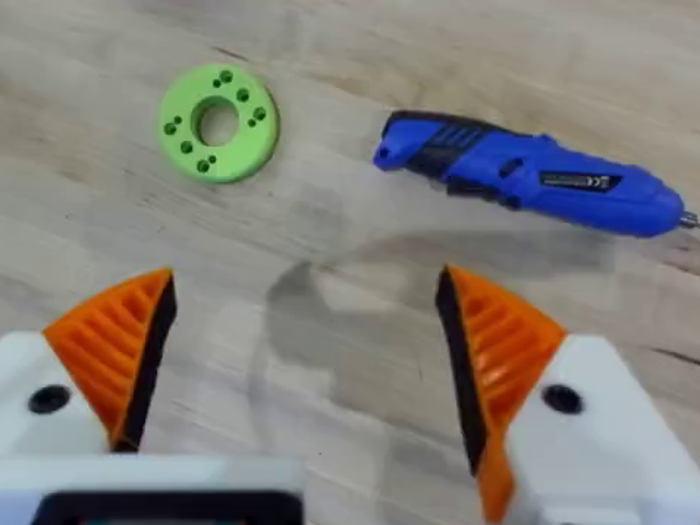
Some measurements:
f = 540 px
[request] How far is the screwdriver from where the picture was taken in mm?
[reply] 346
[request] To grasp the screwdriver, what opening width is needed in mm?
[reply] 50
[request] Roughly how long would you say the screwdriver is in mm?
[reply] 191
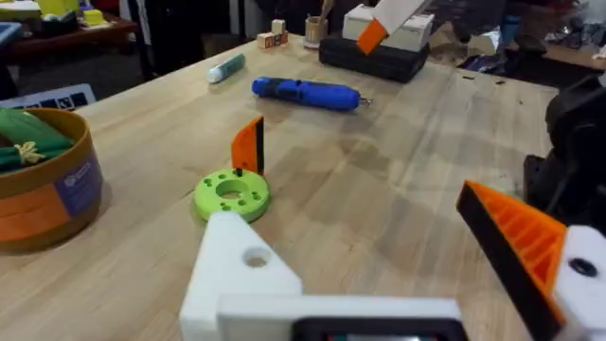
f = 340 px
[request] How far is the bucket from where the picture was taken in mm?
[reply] 316
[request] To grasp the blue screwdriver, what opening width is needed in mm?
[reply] 46
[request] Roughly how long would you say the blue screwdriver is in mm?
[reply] 207
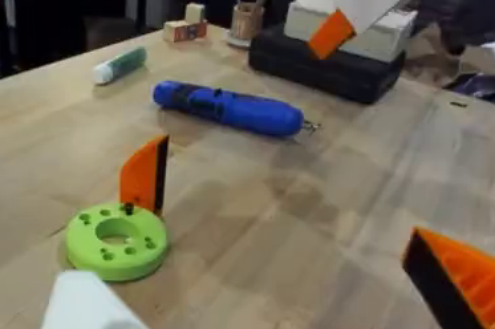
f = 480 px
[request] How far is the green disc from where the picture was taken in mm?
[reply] 435
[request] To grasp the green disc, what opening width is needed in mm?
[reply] 87
